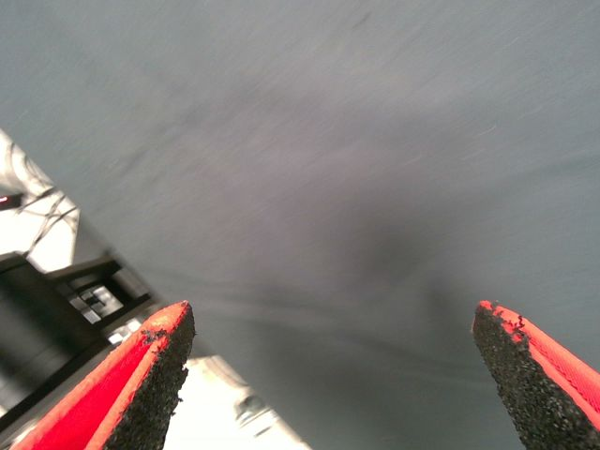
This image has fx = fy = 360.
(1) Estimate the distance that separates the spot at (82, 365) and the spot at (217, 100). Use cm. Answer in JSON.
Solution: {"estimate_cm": 37.8}
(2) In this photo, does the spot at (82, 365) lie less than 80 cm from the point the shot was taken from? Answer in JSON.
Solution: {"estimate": true}
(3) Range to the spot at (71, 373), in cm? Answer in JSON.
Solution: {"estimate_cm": 37.8}
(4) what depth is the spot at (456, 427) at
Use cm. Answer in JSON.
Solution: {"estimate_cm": 16.4}
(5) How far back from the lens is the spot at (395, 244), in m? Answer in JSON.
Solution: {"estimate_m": 0.149}
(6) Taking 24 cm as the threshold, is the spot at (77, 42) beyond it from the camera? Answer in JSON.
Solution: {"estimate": false}
